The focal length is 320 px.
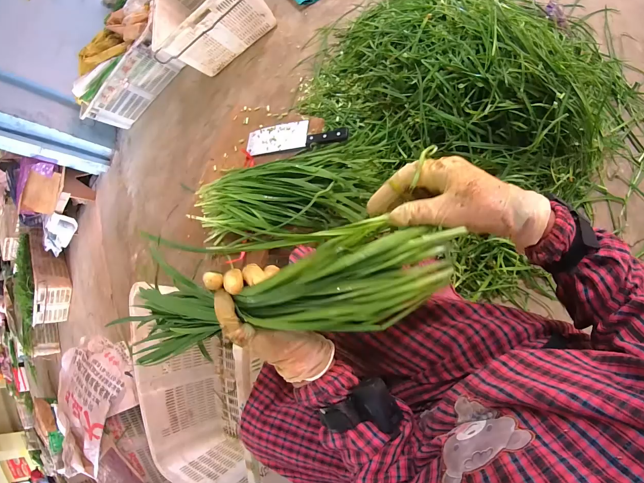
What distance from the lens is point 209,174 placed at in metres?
0.826

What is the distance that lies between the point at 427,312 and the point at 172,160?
137.3 centimetres

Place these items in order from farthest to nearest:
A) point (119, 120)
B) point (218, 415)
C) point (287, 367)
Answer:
point (119, 120) > point (218, 415) > point (287, 367)

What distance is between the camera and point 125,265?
5.012 feet

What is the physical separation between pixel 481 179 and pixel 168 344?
0.405m

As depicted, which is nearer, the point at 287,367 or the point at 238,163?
the point at 287,367

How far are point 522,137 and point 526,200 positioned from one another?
50.2cm

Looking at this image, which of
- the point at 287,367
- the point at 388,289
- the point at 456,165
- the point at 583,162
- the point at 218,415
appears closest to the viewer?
the point at 456,165

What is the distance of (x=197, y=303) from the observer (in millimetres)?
338

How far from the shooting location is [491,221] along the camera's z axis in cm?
25.5

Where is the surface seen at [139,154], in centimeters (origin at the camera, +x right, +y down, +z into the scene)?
(-106.2, -47.8, 153.7)

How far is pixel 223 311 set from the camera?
1.039ft

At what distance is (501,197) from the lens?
0.818 feet

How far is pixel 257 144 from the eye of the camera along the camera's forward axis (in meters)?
0.749

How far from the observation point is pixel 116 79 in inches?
49.16

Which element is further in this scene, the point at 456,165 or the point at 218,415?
the point at 218,415

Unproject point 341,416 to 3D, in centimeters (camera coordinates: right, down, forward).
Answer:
(1.6, 20.5, 32.7)

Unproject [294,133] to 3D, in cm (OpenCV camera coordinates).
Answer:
(-6.8, -25.0, 69.9)

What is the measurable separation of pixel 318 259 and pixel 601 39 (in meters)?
1.277

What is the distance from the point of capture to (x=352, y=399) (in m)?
0.332

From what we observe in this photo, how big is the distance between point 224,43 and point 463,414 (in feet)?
4.822

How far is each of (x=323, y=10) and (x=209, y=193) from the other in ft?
3.103

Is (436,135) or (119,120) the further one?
(119,120)
